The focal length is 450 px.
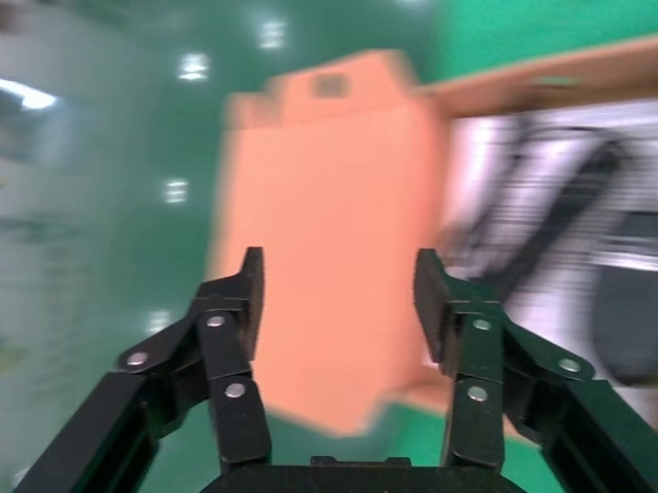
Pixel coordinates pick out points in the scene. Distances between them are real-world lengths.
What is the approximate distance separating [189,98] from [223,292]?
60.3 centimetres

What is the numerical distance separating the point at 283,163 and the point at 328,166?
0.063 metres

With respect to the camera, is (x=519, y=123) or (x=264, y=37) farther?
(x=264, y=37)

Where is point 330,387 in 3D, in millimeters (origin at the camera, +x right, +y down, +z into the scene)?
(1, 119, 374)

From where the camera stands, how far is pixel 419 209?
1.128ft

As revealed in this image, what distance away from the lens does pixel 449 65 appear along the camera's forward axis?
37.7 cm

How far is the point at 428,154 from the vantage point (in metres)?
0.347

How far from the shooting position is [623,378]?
0.272m

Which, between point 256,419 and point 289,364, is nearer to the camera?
point 256,419

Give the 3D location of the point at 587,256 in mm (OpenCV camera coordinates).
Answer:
(167, 6, 293)

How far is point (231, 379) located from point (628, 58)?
0.294 metres

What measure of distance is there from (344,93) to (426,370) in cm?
24.7

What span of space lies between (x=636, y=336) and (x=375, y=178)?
0.677 feet

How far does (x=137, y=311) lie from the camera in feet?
2.337

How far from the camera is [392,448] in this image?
383 mm

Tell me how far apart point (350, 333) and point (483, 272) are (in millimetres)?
115

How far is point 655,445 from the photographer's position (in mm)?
84

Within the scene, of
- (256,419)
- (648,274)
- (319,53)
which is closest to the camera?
(256,419)

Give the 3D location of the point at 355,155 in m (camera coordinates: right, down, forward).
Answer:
(0.022, -0.078, 0.385)

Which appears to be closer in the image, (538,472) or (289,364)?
(538,472)

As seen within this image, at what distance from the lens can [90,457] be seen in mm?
77

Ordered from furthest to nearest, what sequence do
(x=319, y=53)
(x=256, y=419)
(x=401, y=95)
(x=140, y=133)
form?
(x=140, y=133), (x=319, y=53), (x=401, y=95), (x=256, y=419)

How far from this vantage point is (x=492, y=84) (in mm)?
315
